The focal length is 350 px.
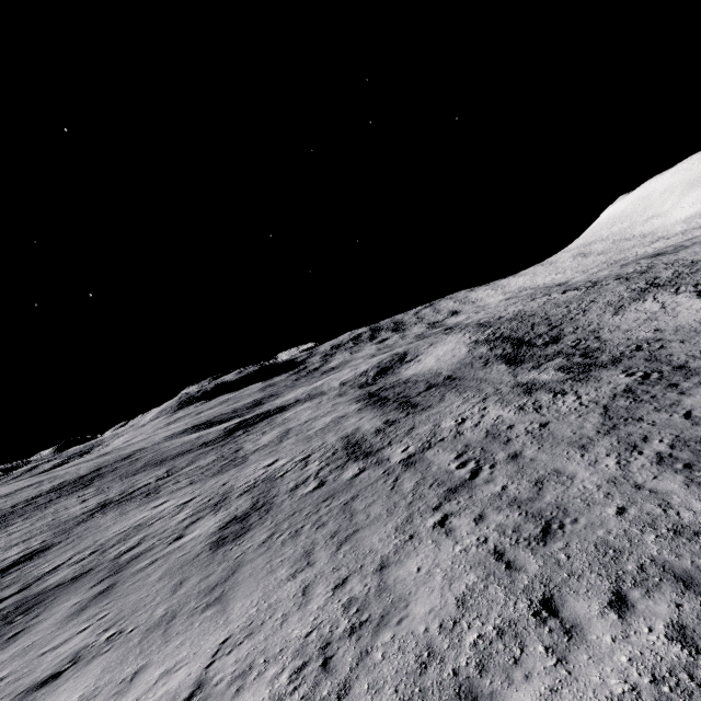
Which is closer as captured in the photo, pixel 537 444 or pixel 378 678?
pixel 378 678

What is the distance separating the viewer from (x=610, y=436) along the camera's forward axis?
1212cm

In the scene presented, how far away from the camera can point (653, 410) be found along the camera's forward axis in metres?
13.1

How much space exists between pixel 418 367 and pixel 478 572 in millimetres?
41169

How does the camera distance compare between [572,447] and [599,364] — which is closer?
[572,447]

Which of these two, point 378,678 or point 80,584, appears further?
point 80,584

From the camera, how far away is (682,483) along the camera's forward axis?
825cm

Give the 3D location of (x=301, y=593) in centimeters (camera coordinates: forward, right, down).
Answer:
(906, -126, 627)

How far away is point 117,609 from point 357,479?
9685 millimetres

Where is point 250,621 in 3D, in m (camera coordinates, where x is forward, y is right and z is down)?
(8.62, -2.46, 6.66)

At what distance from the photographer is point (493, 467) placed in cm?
1277

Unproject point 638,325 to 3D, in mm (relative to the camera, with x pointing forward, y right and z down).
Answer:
(30453, 24981, -2141)

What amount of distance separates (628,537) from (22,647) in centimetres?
1787

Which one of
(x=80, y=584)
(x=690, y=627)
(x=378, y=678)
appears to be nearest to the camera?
(x=690, y=627)

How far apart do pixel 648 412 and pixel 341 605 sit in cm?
1290

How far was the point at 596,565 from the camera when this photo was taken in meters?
6.64

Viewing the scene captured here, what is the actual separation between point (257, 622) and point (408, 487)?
6.79m

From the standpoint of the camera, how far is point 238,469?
26016 millimetres

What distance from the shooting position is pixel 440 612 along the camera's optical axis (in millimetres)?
6754

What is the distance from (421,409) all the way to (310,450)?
27.8 ft

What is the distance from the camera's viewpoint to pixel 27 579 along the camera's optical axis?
59.0ft

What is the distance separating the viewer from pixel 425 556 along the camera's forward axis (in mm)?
8750

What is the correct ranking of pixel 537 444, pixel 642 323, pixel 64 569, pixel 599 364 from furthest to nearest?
pixel 642 323
pixel 599 364
pixel 64 569
pixel 537 444
